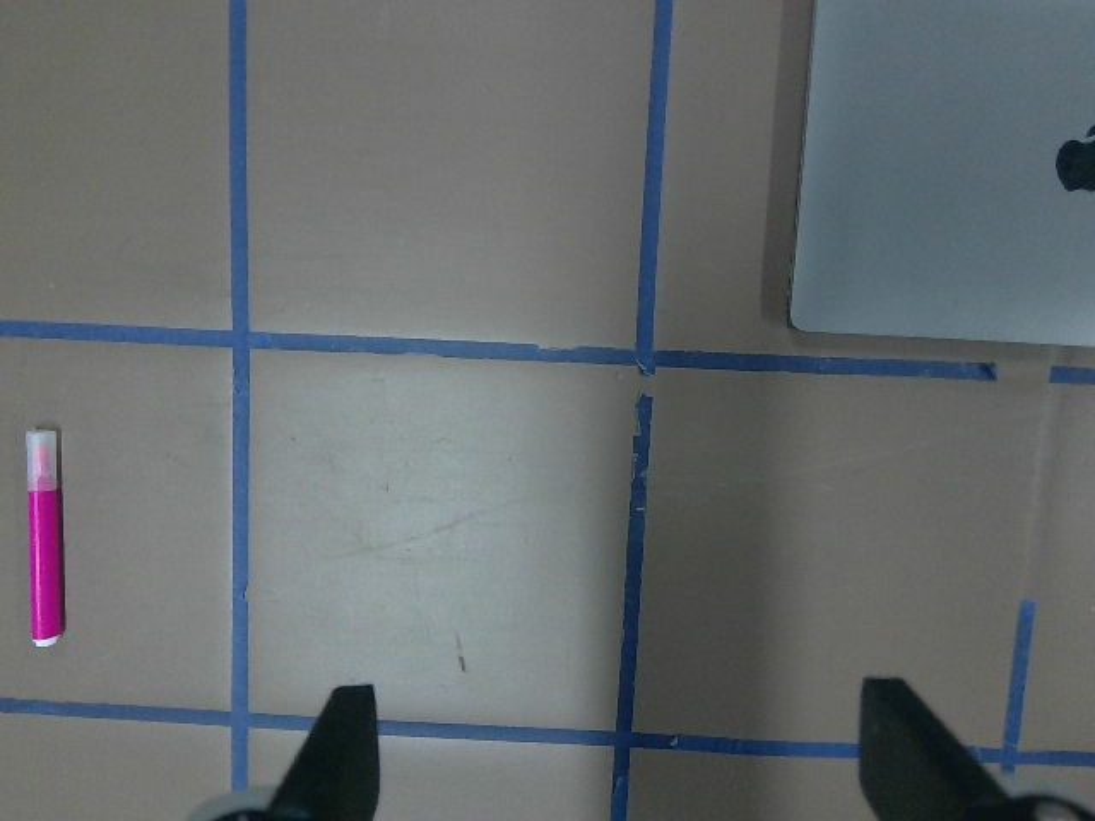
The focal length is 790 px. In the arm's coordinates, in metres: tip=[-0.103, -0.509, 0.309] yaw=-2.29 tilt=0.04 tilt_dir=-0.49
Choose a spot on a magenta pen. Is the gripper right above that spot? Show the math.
Magenta pen: at (43, 495)
Going straight down, the gripper lands at: (581, 468)
Offset right in the picture ≈ -0.323 m
Offset up in the picture ≈ -0.010 m
Picture right, in the arm's axes = (cos(yaw), sin(yaw)) = (cos(-2.29), sin(-2.29)) = (-0.659, -0.752)
Picture up, in the arm's axes = (-sin(yaw), cos(yaw)) = (0.752, -0.659)
Move = offset right * picture right + offset up * picture up = -0.323 * (-0.659, -0.752) + (-0.010) * (0.752, -0.659) = (0.205, 0.249) m
Goal = tip + move = (-0.103, -0.509) + (0.205, 0.249) = (0.102, -0.260) m
Length of the move = sqrt(0.205^2 + 0.249^2) = 0.323 m
Lined up (within 0.02 m)? 0.323 >= 0.02, so no
